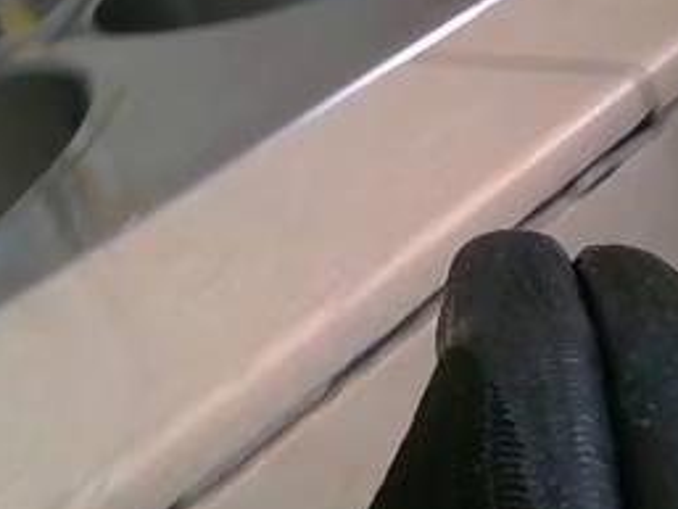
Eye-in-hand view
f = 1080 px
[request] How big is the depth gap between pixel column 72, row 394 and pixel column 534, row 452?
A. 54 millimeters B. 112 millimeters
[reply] B
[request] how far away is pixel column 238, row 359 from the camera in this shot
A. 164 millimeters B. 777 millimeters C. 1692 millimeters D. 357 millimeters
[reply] A
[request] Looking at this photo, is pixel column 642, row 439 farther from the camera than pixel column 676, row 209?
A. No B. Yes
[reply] A
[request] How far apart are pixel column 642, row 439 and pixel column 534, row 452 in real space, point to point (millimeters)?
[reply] 7 millimeters
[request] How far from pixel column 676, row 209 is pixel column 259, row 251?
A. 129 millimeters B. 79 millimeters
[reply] B
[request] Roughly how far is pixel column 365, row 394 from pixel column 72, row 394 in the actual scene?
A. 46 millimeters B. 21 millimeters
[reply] A
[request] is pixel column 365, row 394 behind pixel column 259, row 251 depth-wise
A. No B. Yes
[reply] A
